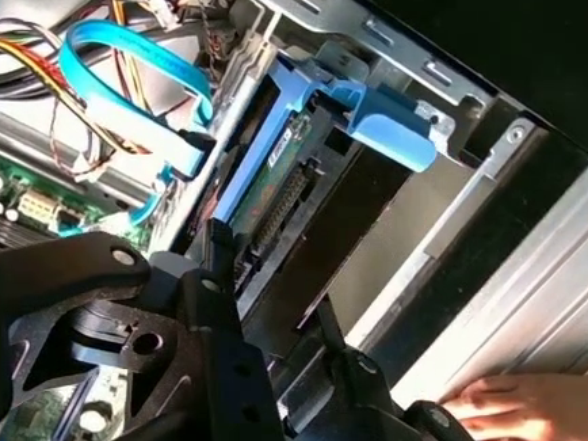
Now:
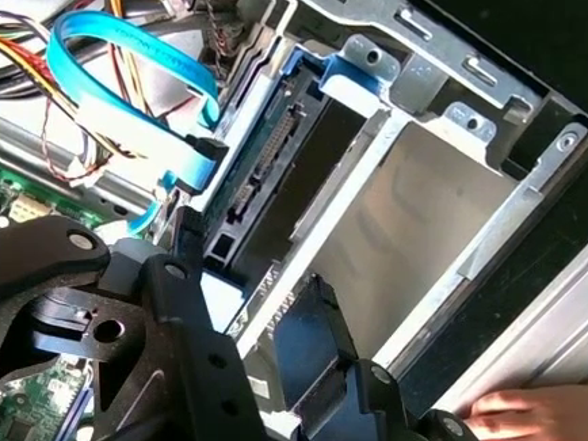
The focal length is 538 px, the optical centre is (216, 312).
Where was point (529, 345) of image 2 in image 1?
[510, 333]
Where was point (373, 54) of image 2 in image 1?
[344, 58]
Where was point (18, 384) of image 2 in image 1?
hidden
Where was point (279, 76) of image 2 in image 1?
[262, 78]
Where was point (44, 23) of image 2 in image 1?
[51, 30]
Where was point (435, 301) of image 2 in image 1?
[405, 278]
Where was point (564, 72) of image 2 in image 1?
[508, 74]
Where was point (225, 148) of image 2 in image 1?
[213, 141]
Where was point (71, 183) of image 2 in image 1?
[76, 179]
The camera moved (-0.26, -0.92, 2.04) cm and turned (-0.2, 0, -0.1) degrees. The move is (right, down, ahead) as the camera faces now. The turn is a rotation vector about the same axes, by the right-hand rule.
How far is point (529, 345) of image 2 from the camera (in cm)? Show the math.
Same point in image 1: (510, 333)
Lens distortion: small
Without the rotation = (510, 333) rotated by (0.2, 0, 0.1) degrees = (510, 332)
Disparity in x = 510 − 529 = -19 px
Pixels from centre = 510 − 216 = 294 px
Depth = (focal length × move right − pixels from centre × move ahead) ÷ disparity = (538 × (-0.26) − 294 × 2.04) ÷ (-19) = (-139.88 − 599.76) ÷ (-19) = -739.64 ÷ (-19) = 38.9 cm
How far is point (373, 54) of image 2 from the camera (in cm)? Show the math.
Same point in image 1: (344, 58)
Lens distortion: small
Without the rotation = (344, 58) rotated by (0.2, 0, 0.1) degrees = (345, 56)
Disparity in x = 345 − 373 = -28 px
Pixels from centre = 345 − 216 = 129 px
Depth = (focal length × move right − pixels from centre × move ahead) ÷ disparity = (538 × (-0.26) − 129 × 2.04) ÷ (-28) = (-139.88 − 263.16) ÷ (-28) = -403.04 ÷ (-28) = 14.4 cm
